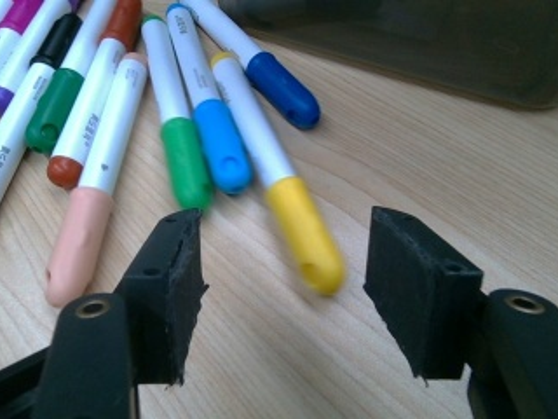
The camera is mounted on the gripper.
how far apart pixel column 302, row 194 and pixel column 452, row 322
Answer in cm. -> 8.6 cm
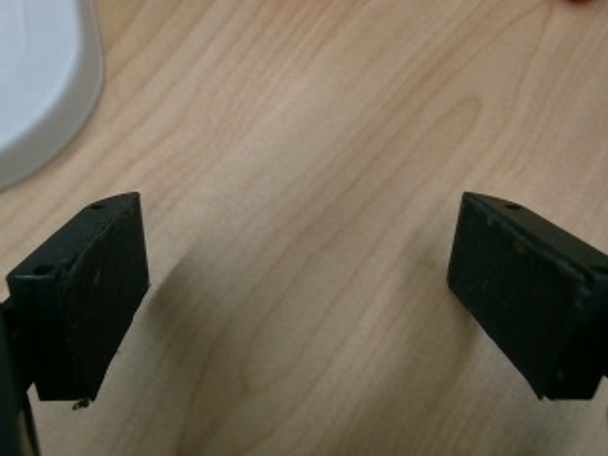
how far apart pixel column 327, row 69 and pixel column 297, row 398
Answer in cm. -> 9.6 cm
